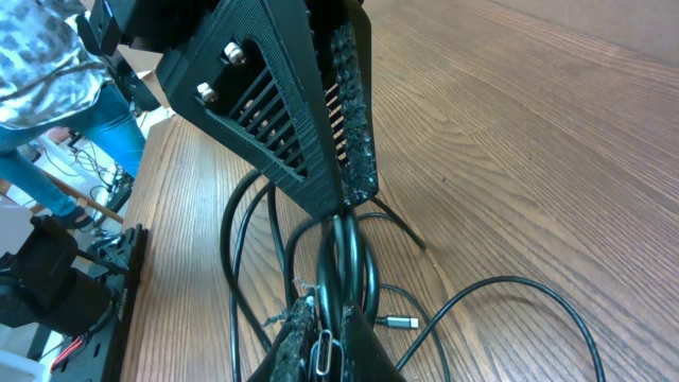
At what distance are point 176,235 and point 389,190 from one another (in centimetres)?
32.6

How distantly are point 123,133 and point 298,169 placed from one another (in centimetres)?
141.4

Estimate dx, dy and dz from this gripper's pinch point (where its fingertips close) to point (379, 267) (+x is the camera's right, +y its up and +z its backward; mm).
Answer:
(46, -49, -274)

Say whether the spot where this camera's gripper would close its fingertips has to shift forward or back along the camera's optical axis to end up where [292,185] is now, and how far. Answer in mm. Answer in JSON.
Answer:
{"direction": "forward", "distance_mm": 28}

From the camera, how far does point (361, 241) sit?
0.388 ft

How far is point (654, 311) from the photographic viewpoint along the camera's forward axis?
10.11 inches

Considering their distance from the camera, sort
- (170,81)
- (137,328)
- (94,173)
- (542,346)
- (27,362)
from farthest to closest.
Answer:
1. (94,173)
2. (27,362)
3. (137,328)
4. (542,346)
5. (170,81)

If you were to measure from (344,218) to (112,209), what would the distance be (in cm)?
246.5

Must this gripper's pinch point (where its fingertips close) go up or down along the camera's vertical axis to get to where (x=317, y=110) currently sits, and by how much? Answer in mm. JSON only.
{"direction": "up", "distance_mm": 60}

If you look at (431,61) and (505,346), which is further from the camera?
(431,61)

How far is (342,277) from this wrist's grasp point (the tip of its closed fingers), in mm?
17

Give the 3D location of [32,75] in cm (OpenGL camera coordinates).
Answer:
(-92.8, 34.6, -104.0)

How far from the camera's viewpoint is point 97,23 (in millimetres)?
117

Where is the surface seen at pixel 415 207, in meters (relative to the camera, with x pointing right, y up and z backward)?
(0.091, -0.021, -0.400)

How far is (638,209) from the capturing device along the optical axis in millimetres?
312

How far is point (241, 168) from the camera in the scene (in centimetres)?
58.3

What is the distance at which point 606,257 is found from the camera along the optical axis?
0.963 feet

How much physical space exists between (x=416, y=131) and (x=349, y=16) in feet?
1.232

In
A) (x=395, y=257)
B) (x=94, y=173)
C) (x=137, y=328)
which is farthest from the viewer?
(x=94, y=173)

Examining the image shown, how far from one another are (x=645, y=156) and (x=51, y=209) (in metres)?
2.165

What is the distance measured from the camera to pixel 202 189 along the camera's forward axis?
57.7cm

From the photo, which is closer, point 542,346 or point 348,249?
point 348,249

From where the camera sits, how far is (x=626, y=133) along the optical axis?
37.2 centimetres

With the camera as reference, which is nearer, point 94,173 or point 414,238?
point 414,238

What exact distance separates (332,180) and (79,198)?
2324 mm

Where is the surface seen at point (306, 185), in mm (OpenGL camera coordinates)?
(-11, 1, -121)

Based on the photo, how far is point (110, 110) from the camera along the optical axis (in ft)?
4.020
